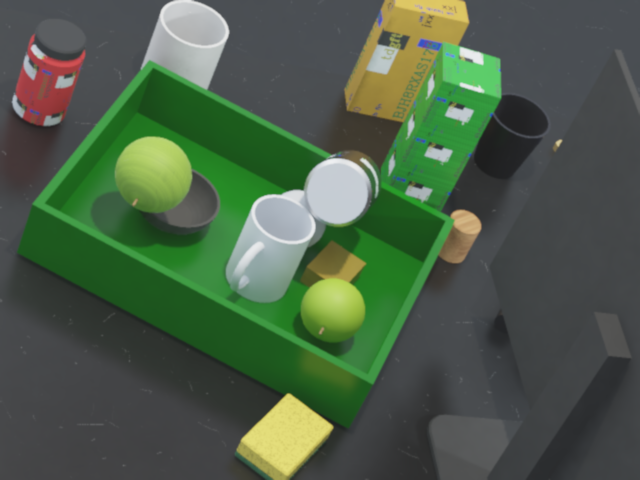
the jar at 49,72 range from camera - 2.1 m.
